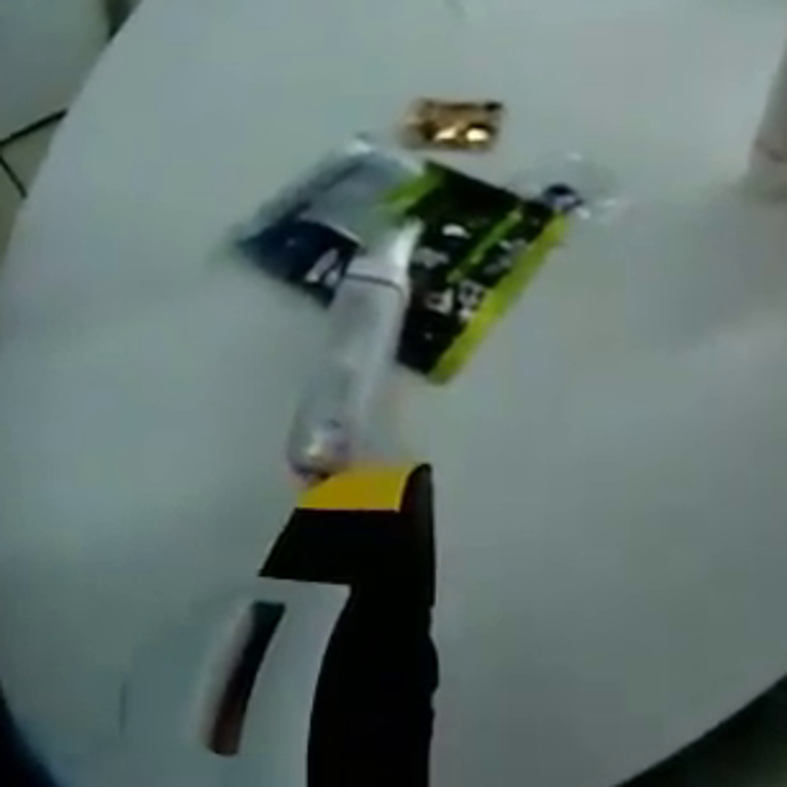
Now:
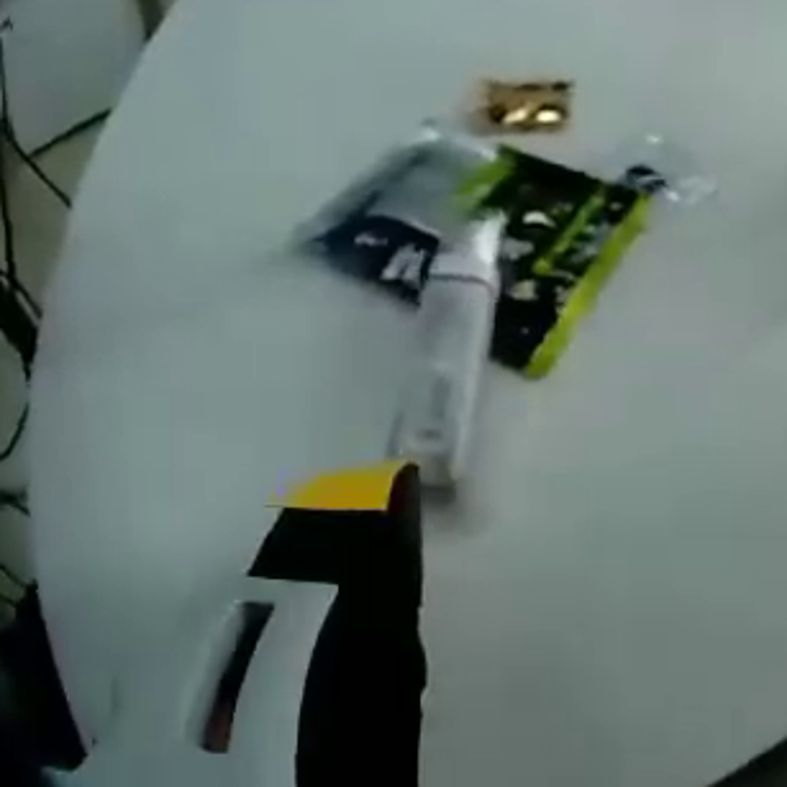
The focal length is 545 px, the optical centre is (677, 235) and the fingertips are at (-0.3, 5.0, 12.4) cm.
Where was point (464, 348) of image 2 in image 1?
[369, 348]
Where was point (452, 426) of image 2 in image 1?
[351, 422]
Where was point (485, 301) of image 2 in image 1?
[395, 303]
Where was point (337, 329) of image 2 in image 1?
[258, 328]
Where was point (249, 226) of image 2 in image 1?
[189, 228]
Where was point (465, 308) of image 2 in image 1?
[374, 310]
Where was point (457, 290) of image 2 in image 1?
[368, 292]
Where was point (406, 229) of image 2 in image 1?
[331, 234]
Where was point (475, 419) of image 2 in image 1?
[375, 416]
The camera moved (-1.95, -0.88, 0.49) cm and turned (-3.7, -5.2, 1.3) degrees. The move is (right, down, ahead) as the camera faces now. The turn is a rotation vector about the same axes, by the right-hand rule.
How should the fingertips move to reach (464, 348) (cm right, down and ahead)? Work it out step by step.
Same point in image 1: (369, 348)
Lens distortion: too large to triangulate
Depth by eye: about 18.0 cm
Right of the camera: about -7.6 cm
Down from the camera: about 4.0 cm
Offset = (right, down, depth) - fingertips = (-7.6, 4.0, 18.0) - (-0.3, 5.0, 12.4) = (-7.3, -1.0, 5.6) cm
Between the fingers? no
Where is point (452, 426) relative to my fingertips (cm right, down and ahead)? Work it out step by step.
Same point in image 1: (351, 422)
Lens distortion: too large to triangulate
Depth by eye: about 16.0 cm
Right of the camera: about -7.4 cm
Down from the camera: about 6.3 cm
Offset = (right, down, depth) - fingertips = (-7.4, 6.3, 16.0) - (-0.3, 5.0, 12.4) = (-7.1, 1.3, 3.6) cm
Between the fingers? no
